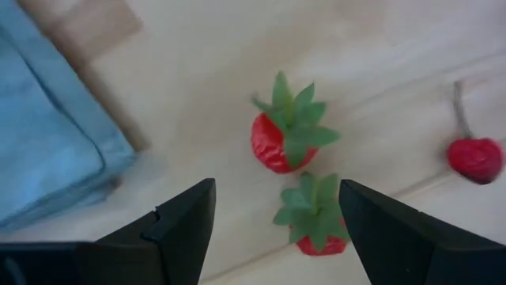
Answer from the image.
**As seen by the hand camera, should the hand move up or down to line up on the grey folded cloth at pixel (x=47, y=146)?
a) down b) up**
b

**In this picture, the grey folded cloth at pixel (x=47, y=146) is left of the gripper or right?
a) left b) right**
a

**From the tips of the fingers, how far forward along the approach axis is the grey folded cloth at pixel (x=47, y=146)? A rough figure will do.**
2 centimeters

